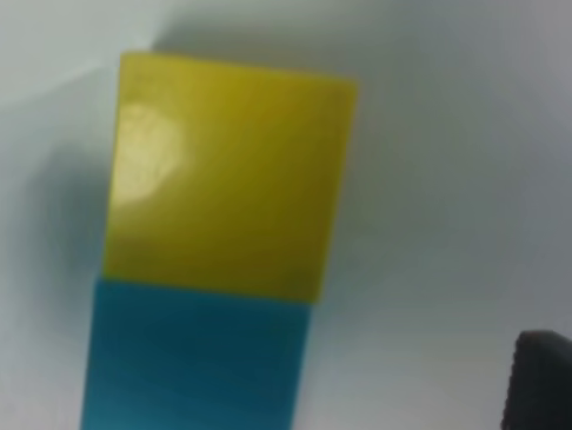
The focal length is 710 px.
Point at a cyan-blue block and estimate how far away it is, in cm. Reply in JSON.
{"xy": [193, 370], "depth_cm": 12.8}
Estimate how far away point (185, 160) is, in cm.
11.8
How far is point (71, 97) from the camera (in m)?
0.158
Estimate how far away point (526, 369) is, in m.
0.112
